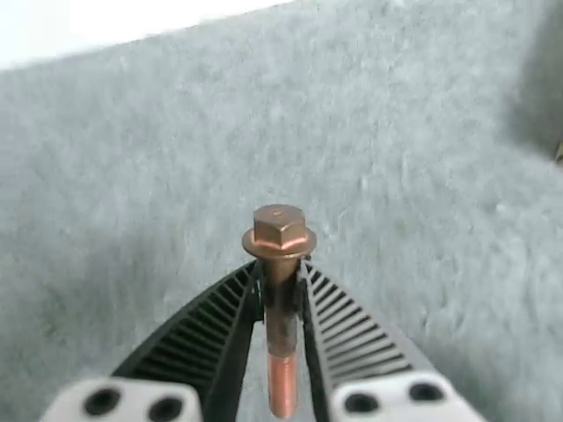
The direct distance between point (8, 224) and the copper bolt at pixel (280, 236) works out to 25.7 cm.
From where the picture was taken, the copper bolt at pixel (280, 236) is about 11.2 cm away.
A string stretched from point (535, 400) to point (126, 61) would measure 36.6 cm.
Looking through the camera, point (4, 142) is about 30.7 cm away.
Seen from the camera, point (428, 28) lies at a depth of 31.4 cm.
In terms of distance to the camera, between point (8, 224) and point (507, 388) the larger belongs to point (8, 224).
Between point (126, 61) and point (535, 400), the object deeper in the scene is point (126, 61).
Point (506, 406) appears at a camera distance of 21.9 cm.
